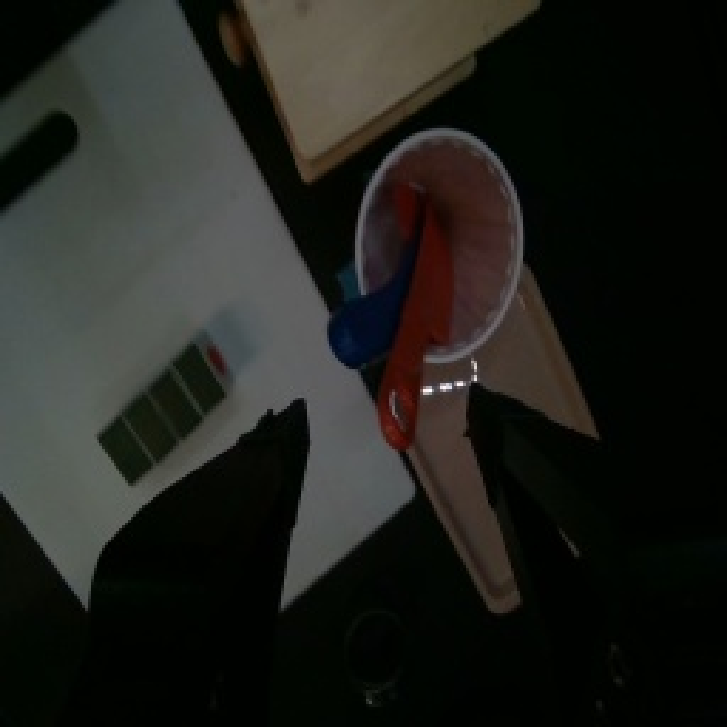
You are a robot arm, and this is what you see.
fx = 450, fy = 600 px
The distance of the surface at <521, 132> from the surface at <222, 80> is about two hundred thirty-eight millimetres.
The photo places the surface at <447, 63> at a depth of two hundred ninety-three millimetres.
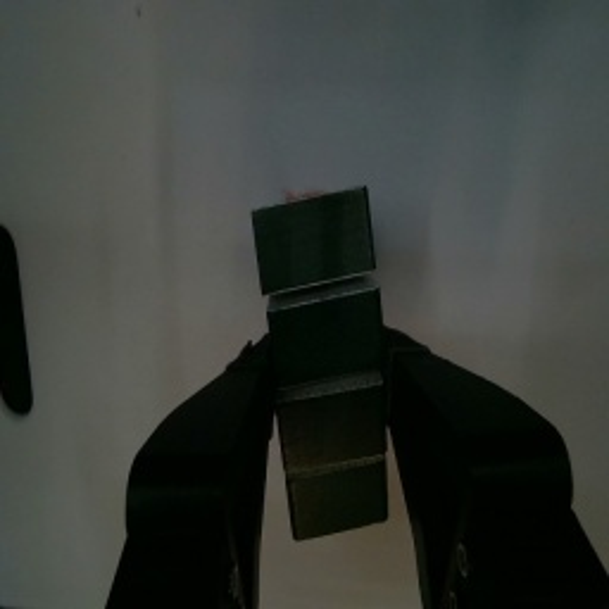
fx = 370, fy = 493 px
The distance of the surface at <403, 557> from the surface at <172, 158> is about two hundred two millimetres.
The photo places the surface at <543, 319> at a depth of one hundred seventy-four millimetres.
